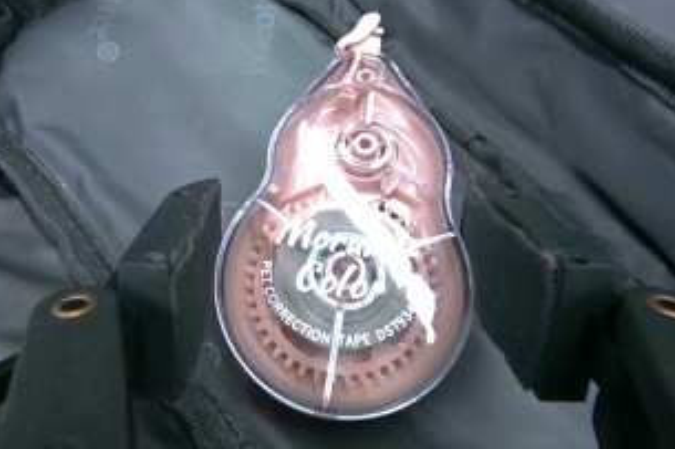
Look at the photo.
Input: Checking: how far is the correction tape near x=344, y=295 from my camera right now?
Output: The camera is 0.075 metres from the correction tape near x=344, y=295.
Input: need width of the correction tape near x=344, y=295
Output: 0.041 metres wide.
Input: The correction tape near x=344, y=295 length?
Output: I'd put the correction tape near x=344, y=295 at 0.060 metres.
